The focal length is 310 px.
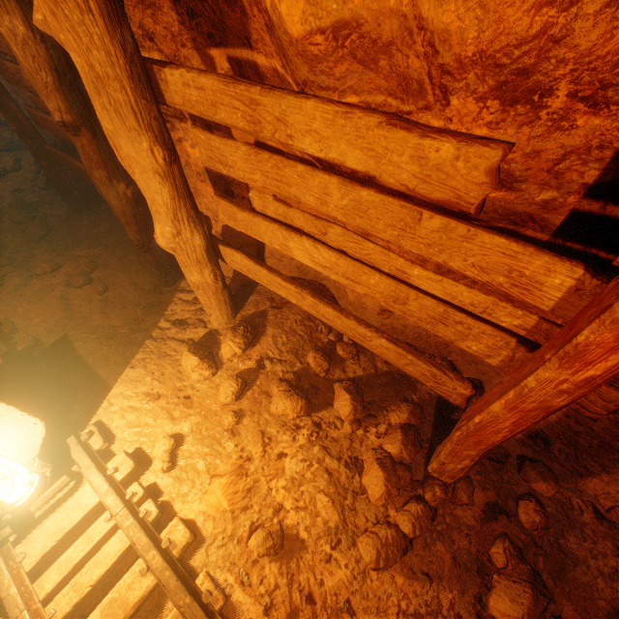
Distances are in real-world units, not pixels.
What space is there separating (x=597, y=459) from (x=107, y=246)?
230 inches

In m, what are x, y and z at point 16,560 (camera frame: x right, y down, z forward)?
(-2.08, 1.78, 2.20)

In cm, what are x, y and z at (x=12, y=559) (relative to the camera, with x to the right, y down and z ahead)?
(-213, 179, 222)

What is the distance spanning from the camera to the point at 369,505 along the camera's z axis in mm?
2291

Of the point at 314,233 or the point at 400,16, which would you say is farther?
the point at 314,233

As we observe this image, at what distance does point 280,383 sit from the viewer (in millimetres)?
3008

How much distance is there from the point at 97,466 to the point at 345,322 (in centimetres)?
233

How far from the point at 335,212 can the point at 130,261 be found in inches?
148

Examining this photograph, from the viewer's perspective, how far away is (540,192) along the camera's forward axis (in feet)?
4.72

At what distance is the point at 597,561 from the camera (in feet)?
6.91

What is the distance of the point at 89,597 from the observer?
2211 millimetres

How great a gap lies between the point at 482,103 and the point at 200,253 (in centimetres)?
226

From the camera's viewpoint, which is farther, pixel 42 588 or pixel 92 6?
pixel 42 588

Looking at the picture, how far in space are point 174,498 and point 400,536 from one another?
5.85 feet

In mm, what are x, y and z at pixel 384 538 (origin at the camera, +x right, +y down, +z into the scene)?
(503, 1536, 2078)

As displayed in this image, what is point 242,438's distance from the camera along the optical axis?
2.78 meters

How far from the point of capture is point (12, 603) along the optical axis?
2.02 m

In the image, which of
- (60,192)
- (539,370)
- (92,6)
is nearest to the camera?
(539,370)

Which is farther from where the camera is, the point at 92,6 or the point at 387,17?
the point at 92,6

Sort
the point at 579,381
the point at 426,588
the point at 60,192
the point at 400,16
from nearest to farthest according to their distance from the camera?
the point at 579,381
the point at 400,16
the point at 426,588
the point at 60,192

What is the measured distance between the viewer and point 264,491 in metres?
2.48

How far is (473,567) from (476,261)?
2.15 meters

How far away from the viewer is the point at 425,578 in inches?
80.6
